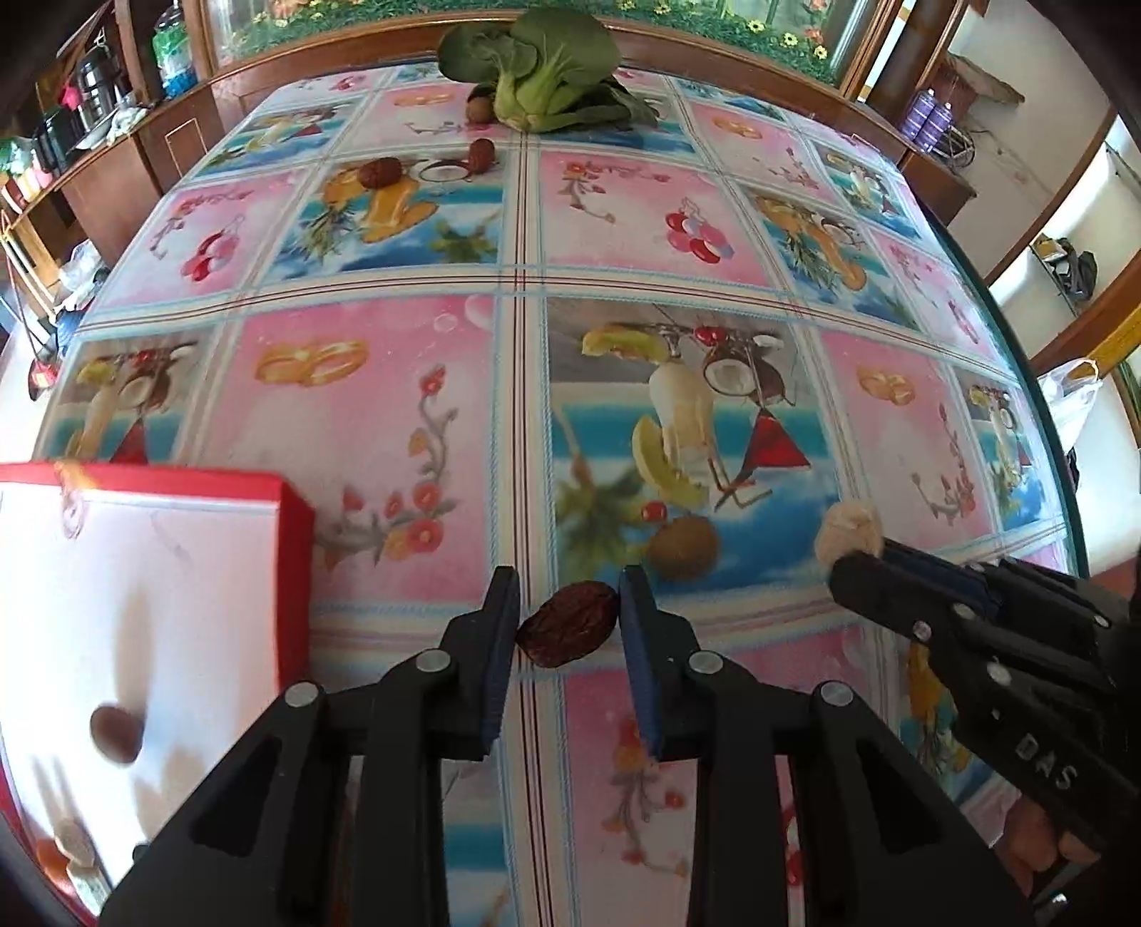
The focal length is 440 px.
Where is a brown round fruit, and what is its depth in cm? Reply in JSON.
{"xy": [683, 552], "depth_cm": 14.4}
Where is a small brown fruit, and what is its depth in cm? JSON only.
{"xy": [576, 619], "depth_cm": 10.8}
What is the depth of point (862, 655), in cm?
13.5
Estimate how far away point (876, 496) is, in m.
0.17
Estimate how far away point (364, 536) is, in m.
0.13
